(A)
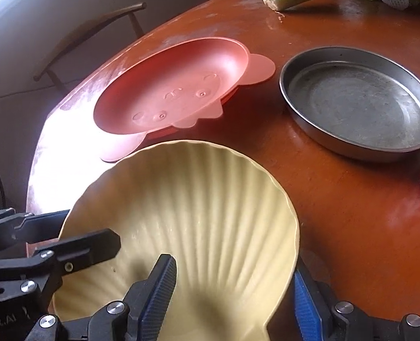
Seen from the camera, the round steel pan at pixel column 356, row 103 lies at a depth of 17.6 cm.
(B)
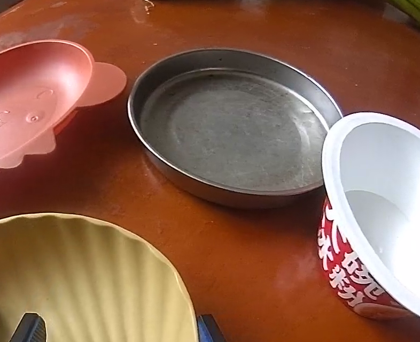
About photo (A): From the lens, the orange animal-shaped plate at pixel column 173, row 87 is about 23.8 cm away.
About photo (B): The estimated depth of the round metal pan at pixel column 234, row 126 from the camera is 21.5 cm.
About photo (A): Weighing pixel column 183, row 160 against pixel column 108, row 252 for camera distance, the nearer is pixel column 108, row 252.
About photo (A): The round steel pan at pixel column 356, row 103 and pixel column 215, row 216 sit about 15.1 cm from each other.
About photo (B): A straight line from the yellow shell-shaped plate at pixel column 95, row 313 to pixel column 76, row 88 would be 14.9 cm long.
